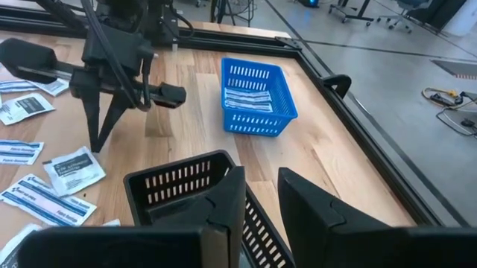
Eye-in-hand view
Sliding the blue-striped strip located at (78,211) straight sideways out of the frame, which way is the longer trip, left or right? right
Laying a cloth over one half of the frame, left or right, which half leaves the blue-striped strip covered? left
